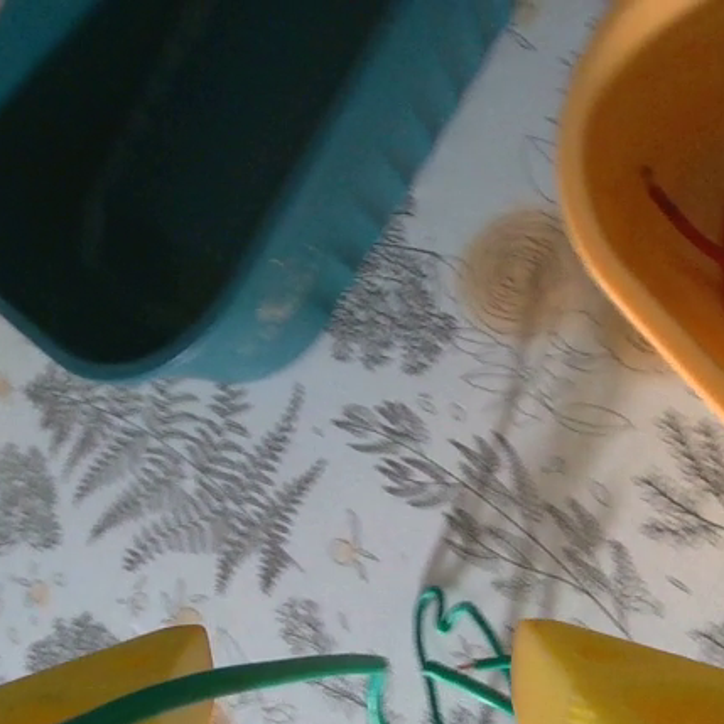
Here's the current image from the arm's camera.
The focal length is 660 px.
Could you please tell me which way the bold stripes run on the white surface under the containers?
The white surface isn't striped; it's printed with leaves and other plants.
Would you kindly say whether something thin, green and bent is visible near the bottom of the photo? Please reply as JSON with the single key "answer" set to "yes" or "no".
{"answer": "yes"}
Gripper-to-teal tub at (367, 186) alignment offset, please.
About 0 cm to the right and 5 cm up.
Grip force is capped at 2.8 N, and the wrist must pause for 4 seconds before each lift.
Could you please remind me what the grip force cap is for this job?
The grip force is capped at 2.8 N.
Can you confirm the jaws are lined up with the orange bowl at (653, 102) to within 5.1 cm?
No
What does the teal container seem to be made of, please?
Plastic, it seems
